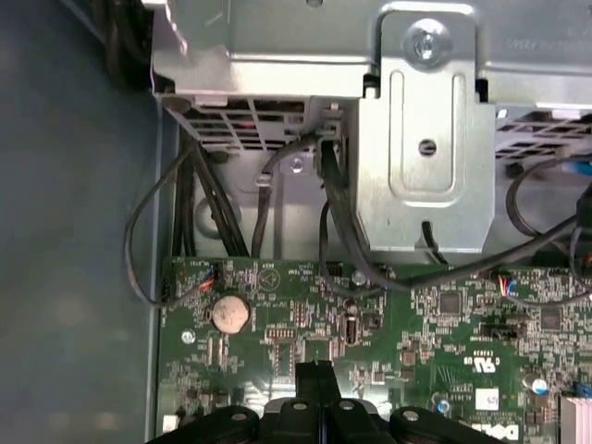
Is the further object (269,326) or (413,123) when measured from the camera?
(269,326)

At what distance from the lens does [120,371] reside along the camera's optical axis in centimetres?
16.5

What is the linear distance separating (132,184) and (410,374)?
0.177 metres

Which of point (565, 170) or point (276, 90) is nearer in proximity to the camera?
point (276, 90)

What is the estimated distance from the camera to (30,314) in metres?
0.105

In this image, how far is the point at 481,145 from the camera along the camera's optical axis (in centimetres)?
12.7

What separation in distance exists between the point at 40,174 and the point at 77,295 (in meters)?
0.045

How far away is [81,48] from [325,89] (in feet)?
0.283

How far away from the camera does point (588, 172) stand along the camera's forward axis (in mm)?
196

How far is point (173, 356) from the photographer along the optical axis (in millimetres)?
204

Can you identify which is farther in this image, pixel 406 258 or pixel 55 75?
pixel 406 258

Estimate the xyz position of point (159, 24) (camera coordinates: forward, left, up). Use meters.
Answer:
(0.127, 0.047, 0.070)

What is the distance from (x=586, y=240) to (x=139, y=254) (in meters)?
0.251

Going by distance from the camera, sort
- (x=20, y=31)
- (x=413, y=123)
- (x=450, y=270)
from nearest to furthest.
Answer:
(x=20, y=31) < (x=413, y=123) < (x=450, y=270)

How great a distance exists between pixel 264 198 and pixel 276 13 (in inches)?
4.36

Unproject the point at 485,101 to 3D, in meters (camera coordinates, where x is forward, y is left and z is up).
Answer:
(0.131, -0.069, 0.045)

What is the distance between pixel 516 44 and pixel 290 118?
8.7cm

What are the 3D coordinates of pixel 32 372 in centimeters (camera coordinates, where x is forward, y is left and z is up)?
(10.7, 7.7, -4.3)

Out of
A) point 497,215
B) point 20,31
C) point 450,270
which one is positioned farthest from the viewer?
point 497,215

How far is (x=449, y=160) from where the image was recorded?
4.97 inches

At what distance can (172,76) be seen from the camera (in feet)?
0.423

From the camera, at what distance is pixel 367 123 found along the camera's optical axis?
127 millimetres

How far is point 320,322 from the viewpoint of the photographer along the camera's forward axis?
205 mm
